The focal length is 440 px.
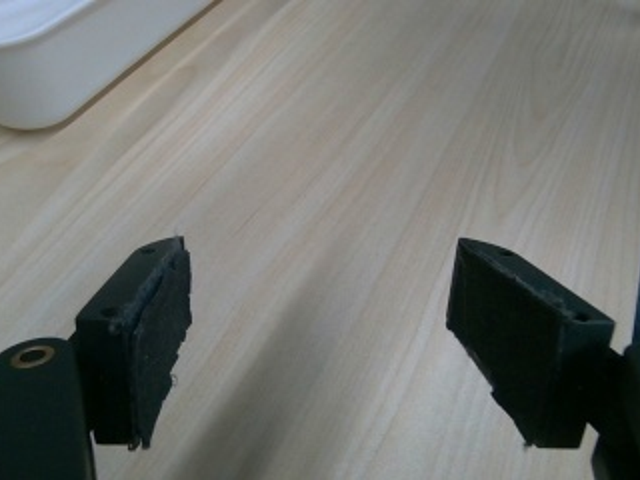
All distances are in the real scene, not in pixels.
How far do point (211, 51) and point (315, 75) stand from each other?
2.23 inches

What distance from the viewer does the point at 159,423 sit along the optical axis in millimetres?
137

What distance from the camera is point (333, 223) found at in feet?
0.627

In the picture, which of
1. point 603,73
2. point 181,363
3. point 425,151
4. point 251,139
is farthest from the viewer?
point 603,73

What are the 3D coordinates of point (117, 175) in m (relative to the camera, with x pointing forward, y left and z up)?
(0.177, 0.086, 0.028)

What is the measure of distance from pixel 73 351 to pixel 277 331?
0.339 ft

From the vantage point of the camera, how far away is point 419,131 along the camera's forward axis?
0.760 feet

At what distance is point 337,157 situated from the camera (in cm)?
20.9

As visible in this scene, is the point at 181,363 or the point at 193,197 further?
the point at 193,197

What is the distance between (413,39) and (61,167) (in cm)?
21.3

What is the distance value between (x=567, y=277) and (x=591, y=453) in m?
0.074

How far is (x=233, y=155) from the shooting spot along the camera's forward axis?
196 mm

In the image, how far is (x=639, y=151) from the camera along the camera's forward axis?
10.40 inches

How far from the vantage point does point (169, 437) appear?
13.6cm

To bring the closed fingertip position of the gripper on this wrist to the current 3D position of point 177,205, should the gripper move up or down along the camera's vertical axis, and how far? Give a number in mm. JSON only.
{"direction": "up", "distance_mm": 22}

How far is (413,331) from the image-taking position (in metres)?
0.175

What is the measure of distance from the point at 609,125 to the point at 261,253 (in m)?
0.228

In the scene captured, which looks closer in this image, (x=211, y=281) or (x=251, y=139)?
(x=211, y=281)

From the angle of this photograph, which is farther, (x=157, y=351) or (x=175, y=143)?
(x=175, y=143)

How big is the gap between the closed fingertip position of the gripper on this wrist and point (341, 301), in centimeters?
6.3

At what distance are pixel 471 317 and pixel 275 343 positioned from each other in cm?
8.3

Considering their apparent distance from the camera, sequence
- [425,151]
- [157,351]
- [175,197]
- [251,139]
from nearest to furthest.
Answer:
[157,351], [175,197], [251,139], [425,151]

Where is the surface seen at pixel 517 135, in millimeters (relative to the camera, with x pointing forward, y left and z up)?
(248, -107, 58)

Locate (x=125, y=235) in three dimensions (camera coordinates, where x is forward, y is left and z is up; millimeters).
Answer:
(165, 77, 2)

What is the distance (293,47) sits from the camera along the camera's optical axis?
242mm

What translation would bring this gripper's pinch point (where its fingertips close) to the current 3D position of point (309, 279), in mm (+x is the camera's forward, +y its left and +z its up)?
(61, 4, -8)

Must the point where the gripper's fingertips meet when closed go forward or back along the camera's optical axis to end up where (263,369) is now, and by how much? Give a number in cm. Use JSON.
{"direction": "forward", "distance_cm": 4.0}
